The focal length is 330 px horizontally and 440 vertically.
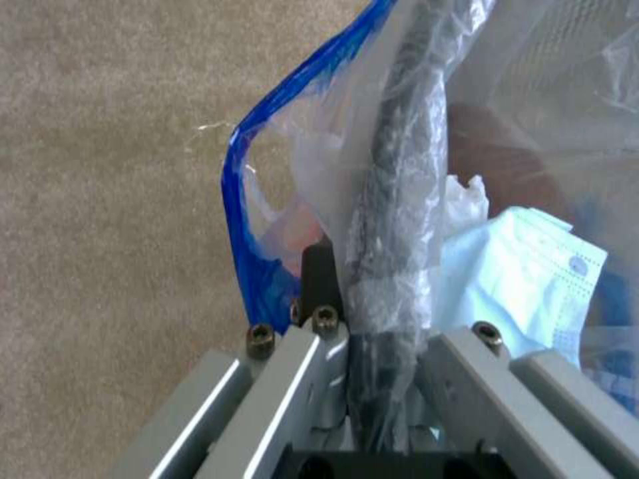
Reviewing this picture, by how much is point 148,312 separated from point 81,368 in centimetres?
7.9

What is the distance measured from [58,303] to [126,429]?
0.427 feet

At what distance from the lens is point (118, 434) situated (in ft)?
1.173

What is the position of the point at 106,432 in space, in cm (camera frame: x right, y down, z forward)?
(-23.4, 15.9, 35.5)

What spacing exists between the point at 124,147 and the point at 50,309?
158 mm

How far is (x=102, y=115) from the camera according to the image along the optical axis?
1.280ft

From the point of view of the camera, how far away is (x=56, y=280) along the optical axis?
0.360 meters

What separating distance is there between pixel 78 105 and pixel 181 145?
122 millimetres

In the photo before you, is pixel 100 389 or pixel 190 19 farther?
pixel 190 19

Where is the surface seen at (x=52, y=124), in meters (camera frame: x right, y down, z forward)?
(-0.313, -0.102, 0.379)

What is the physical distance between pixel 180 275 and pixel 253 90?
0.206 meters

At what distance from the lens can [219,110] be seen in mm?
423

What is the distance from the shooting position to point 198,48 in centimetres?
42.5

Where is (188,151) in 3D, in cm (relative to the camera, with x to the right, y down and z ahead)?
(-16.3, -8.3, 40.7)

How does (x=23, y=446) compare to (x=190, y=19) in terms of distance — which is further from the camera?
(x=190, y=19)

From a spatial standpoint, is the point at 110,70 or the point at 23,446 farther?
the point at 110,70

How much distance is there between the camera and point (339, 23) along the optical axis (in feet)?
1.663

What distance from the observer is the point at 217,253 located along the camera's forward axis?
0.408 m

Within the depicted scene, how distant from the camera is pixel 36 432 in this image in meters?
0.337

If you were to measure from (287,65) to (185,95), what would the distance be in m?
0.145

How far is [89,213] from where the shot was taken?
377 millimetres
